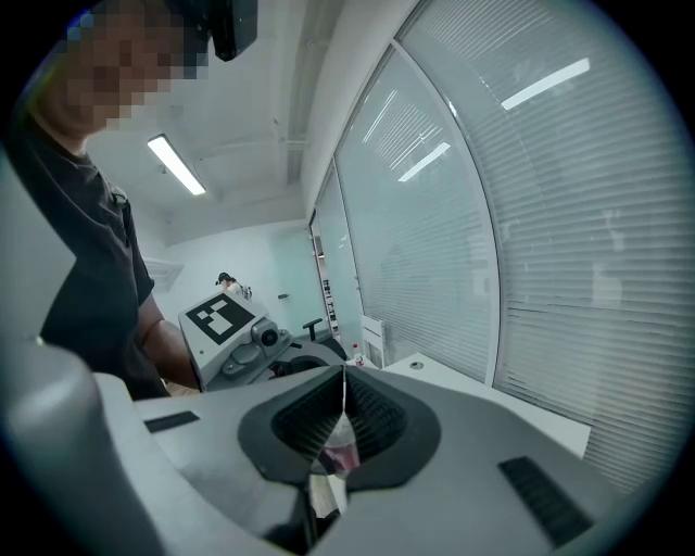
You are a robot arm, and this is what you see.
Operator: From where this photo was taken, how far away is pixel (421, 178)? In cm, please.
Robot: 57.2 cm.
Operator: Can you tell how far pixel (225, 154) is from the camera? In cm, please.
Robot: 181.0 cm.
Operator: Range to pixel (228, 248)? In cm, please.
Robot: 265.1 cm.
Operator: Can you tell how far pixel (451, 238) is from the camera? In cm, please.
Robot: 52.7 cm.
